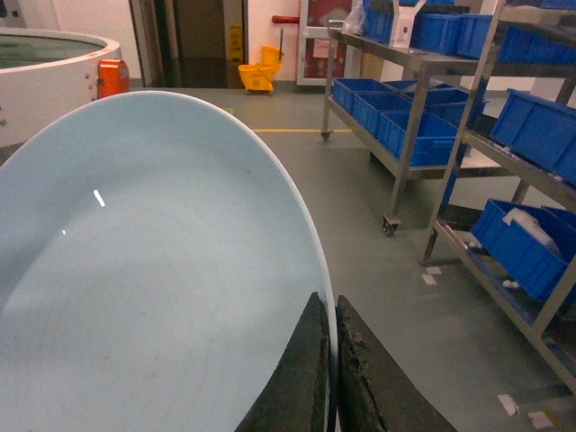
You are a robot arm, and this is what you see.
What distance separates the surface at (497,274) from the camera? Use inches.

58.6 inches from the camera.

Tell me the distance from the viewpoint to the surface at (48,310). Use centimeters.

It's 14.1 centimeters away.

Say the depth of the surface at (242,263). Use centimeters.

Roughly 12.1 centimeters from the viewpoint.

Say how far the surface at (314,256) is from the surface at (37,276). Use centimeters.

My estimate is 12.4 centimeters.

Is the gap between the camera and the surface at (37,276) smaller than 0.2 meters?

yes

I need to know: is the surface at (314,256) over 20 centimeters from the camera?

no

